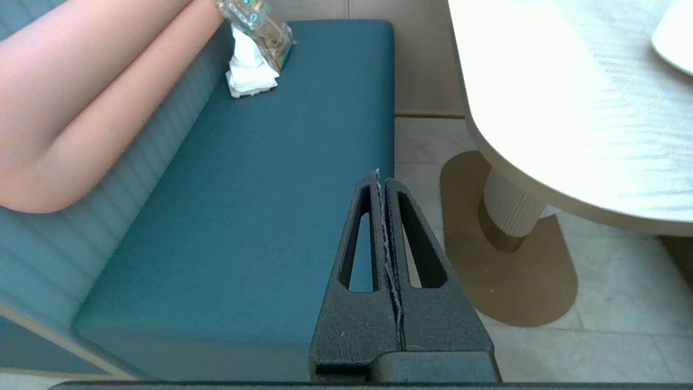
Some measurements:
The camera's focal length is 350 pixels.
Comparing how far the point at (620, 141) and the table pedestal seen at (509, 217) are from the camera, the nearer is the point at (620, 141).
Comparing how far the point at (468, 246) and the point at (242, 189) are from the camera, the nearer is the point at (242, 189).
Comparing how far the point at (275, 368) and the point at (516, 317) are from the camera, the nearer is the point at (275, 368).
Comparing how far the point at (188, 64) and the point at (69, 345) are from the camera, the nearer is the point at (69, 345).
